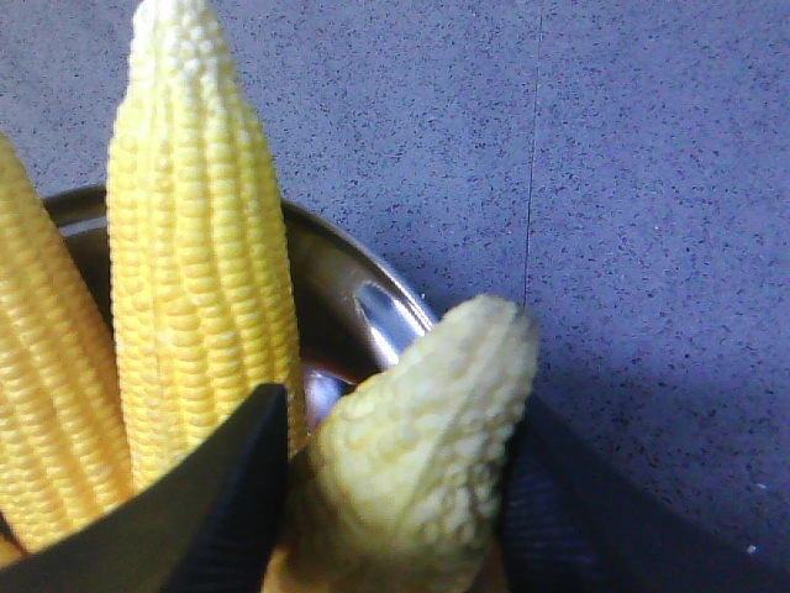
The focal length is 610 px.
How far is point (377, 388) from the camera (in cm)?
11.7
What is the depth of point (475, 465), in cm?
11.1
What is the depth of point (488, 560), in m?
0.11
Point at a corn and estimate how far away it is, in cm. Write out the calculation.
Position in the image: (204, 314)
Edge pixels: (110, 247), (284, 227)
Apparent size = √((284 - 110)² + (247 - 227)²) = 175 px
Physical size ≈ 4.6 cm
Depth = focal length · physical size / apparent size = 610 · 4.6 / 175 = 16.0 cm
